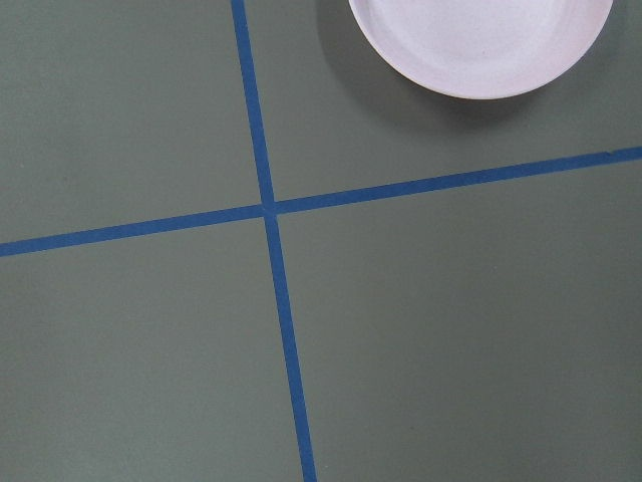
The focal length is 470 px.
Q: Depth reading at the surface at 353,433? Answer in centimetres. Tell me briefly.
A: 35.8 cm from the camera.
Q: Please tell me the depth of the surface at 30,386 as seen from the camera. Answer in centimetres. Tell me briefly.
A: Somewhere near 35.5 cm.
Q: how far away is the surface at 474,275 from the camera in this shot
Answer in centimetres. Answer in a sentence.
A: I'd estimate 35.8 cm.
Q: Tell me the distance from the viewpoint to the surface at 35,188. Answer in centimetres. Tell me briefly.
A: About 35.4 cm.
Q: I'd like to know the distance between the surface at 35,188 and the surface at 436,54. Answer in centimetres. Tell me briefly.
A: approx 32.1 cm
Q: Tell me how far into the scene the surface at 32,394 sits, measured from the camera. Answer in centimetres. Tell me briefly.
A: 35.5 cm.
